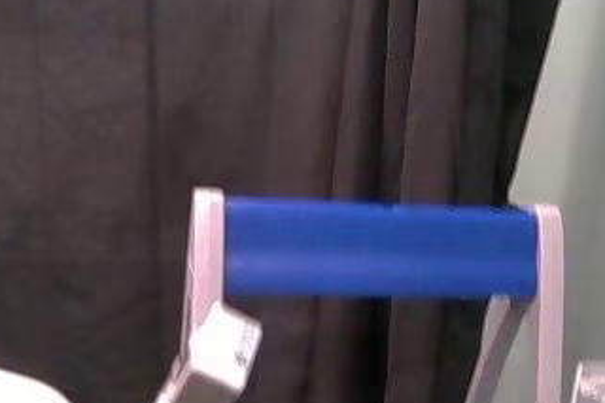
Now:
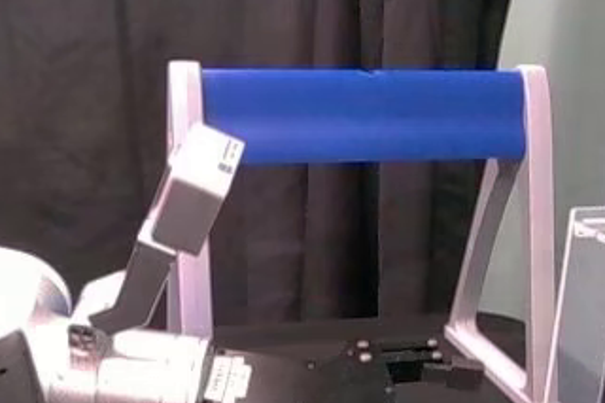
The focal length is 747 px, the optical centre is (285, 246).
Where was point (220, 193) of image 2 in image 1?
[234, 385]
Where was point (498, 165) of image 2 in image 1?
[509, 301]
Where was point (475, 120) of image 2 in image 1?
[488, 259]
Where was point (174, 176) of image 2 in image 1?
[194, 367]
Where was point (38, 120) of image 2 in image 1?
[63, 193]
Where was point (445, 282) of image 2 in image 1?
[452, 394]
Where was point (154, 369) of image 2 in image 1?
out of view
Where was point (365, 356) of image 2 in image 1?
out of view
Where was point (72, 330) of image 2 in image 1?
out of view
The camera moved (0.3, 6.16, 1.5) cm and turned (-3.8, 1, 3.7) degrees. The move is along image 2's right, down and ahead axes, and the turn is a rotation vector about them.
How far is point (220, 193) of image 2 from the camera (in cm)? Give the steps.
In image 1: (234, 385)
Lens distortion: small
Corrected for the turn = (234, 385) rotated by (3.8, -1, -3.7) degrees = (229, 338)
Shift in y = 338 − 193 = 145 px
Pixels from centre = 338 − 246 = 92 px
Depth = (focal length × move down − pixels from centre × move ahead) ÷ shift = (747 × 6.16 − 92 × 1.5) ÷ 145 = (4601.52 − 138) ÷ 145 = 4463.52 ÷ 145 = 30.8 cm
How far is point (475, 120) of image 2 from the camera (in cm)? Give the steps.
In image 1: (488, 259)
Lens distortion: small
Corrected for the turn = (488, 259) rotated by (3.8, -1, -3.7) degrees = (473, 197)
Shift in y = 197 − 120 = 77 px
Pixels from centre = 197 − 246 = -49 px
Depth = (focal length × move down − pixels from centre × move ahead) ÷ shift = (747 × 6.16 − (-49) × 1.5) ÷ 77 = (4601.52 − (-73.5)) ÷ 77 = 4675.02 ÷ 77 = 60.7 cm
